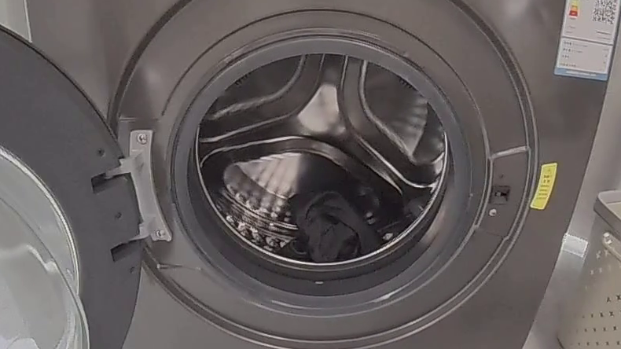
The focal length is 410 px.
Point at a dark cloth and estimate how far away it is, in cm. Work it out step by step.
Location: (332, 229)
Opposite edges: (299, 235), (362, 215)
Apparent size = sqrt((362 - 299)^2 + (235 - 215)^2) = 66 px
Real size ≈ 9.8 cm
Distance = focal length * real size / apparent size = 410 * 9.8 / 66 = 60.9 cm
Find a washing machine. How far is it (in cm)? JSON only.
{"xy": [273, 162], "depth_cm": 70.2}
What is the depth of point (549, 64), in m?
0.353
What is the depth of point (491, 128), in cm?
39.3
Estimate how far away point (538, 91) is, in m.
0.367
